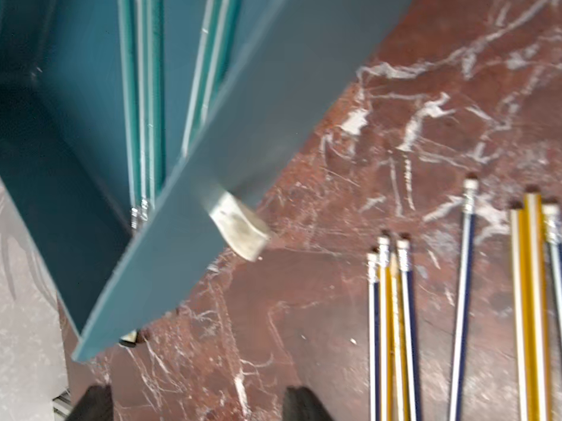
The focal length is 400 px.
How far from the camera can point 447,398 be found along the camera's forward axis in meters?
0.311

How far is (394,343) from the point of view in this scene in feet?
1.047

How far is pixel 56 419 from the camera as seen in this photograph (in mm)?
681

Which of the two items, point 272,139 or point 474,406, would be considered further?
point 474,406

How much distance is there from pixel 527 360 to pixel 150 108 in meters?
0.257

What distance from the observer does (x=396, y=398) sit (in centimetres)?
32.7

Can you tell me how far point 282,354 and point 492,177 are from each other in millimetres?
218

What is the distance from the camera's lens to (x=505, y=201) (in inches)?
10.71

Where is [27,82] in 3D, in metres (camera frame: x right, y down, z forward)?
(-0.182, -0.085, 0.251)

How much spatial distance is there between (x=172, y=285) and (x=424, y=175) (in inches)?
7.45

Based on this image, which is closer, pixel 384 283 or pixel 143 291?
pixel 143 291

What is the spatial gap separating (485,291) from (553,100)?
11.1cm

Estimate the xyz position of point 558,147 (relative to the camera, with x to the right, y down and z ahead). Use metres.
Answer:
(0.147, -0.034, 0.256)

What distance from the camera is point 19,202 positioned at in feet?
0.646

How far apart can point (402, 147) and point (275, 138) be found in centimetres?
17.6

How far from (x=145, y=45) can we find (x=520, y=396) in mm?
288

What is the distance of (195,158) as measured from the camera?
114mm

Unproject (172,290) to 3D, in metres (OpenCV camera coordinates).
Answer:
(-0.052, 0.035, 0.187)

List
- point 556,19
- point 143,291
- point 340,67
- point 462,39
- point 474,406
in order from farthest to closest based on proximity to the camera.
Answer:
point 474,406
point 462,39
point 556,19
point 143,291
point 340,67

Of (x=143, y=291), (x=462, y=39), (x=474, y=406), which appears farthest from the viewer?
(x=474, y=406)

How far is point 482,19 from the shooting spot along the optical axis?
26.1 cm

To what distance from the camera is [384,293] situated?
0.316 m

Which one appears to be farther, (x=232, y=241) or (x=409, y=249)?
(x=409, y=249)
